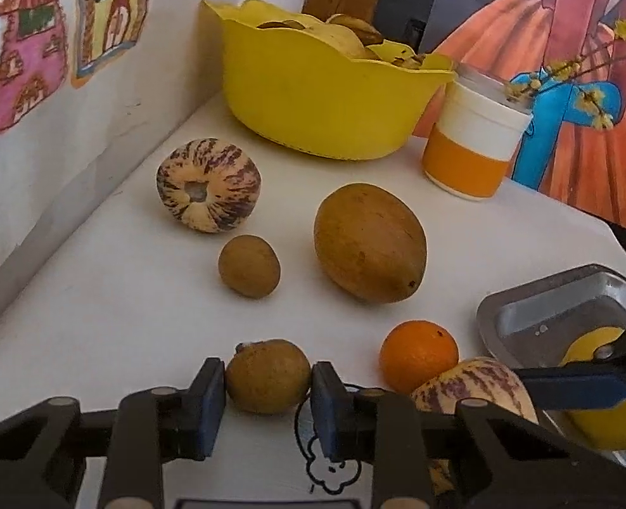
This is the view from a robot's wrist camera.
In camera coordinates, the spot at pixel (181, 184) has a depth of 23 centimetres.
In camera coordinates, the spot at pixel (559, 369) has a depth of 15 centimetres.
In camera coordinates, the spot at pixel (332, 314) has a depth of 22 centimetres.
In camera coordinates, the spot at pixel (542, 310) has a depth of 27 centimetres.
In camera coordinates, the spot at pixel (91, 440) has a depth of 9 centimetres.
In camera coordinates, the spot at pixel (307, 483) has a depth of 14 centimetres.
